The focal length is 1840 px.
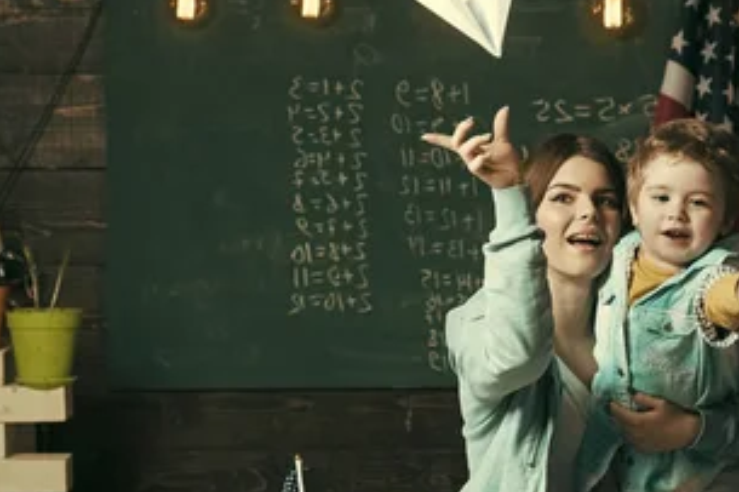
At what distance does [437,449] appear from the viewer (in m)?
4.70

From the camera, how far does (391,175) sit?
15.4ft

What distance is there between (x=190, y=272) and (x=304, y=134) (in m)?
0.46

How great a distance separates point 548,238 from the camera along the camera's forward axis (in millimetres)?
3065

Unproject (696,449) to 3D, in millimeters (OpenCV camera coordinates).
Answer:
(519, 324, 2906)

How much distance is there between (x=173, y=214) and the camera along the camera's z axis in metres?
4.75

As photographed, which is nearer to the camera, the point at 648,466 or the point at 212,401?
the point at 648,466

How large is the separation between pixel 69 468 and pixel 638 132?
5.33 ft

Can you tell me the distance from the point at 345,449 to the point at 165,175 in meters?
0.83

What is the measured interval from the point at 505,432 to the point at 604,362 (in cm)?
20

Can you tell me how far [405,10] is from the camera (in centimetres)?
469

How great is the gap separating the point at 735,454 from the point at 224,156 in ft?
6.96

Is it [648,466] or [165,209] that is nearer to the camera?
[648,466]

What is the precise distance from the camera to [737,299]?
2.68 metres

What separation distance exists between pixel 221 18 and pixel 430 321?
0.94m

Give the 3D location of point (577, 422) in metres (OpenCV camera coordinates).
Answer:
(0.34, 0.29, 3.05)

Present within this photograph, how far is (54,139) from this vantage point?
4.76 meters

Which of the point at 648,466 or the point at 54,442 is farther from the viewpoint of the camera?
the point at 54,442

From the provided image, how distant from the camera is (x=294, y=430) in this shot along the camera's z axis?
475cm

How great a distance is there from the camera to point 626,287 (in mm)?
2923

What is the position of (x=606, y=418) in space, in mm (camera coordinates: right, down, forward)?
(378, 275, 2929)
